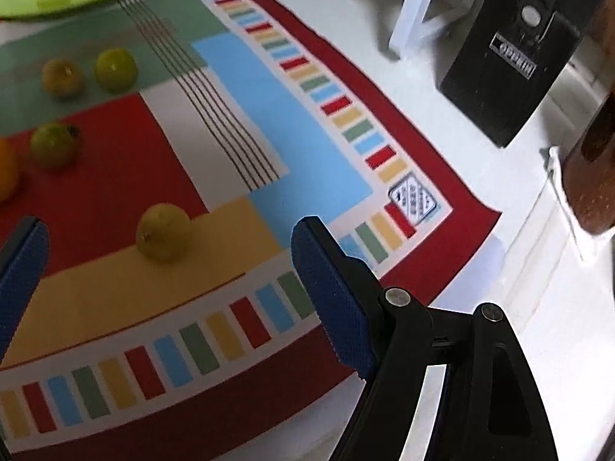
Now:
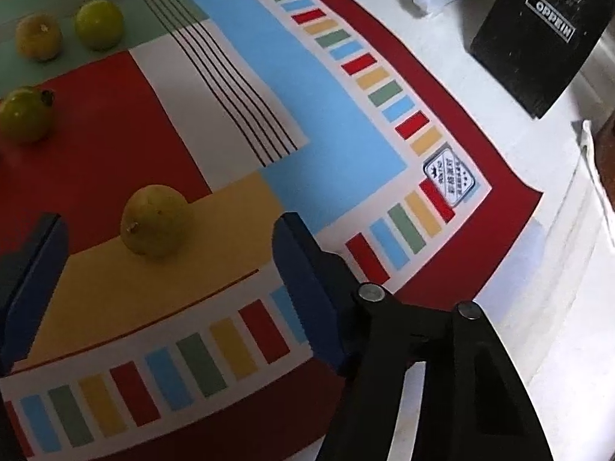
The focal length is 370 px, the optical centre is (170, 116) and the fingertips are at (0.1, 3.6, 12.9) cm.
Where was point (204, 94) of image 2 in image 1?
[202, 131]
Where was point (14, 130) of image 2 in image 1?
[47, 157]
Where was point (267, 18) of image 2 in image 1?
[258, 66]
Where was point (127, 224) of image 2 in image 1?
[142, 234]
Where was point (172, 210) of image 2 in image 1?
[177, 224]
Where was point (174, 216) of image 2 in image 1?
[179, 229]
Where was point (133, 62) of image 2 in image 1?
[143, 103]
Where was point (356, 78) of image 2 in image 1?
[332, 117]
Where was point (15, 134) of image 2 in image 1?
[47, 160]
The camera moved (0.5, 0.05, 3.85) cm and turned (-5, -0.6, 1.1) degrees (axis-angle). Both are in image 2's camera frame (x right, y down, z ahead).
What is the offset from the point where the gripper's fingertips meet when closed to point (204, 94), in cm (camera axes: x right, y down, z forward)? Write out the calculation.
Match in image 1: (202, 131)
Lens distortion: small
Without the rotation = (202, 131) rotated by (5, 0.6, -1.1) degrees = (206, 98)
Parallax in y = 98 - 94 = 4 px, too small to triangulate
Depth by eye: about 18.9 cm
Right of the camera = (x - centre x) * depth / focal length = (204 - 170) * 18.9 / 370 = 1.7 cm
Down from the camera = (y - centre y) * depth / focal length = (94 - 116) * 18.9 / 370 = -1.1 cm
From the fingertips = (right, down, depth) - fingertips = (1.7, -1.1, 18.9) - (0.1, 3.6, 12.9) = (1.6, -4.7, 6.0) cm
Between the fingers? no
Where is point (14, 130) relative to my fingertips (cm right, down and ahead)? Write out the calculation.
Match in image 1: (47, 157)
Lens distortion: too large to triangulate
Depth by eye: about 16.0 cm
Right of the camera: about -7.2 cm
Down from the camera: about 0.7 cm
From the fingertips = (right, down, depth) - fingertips = (-7.2, 0.7, 16.0) - (0.1, 3.6, 12.9) = (-7.3, -2.9, 3.1) cm
Between the fingers? no
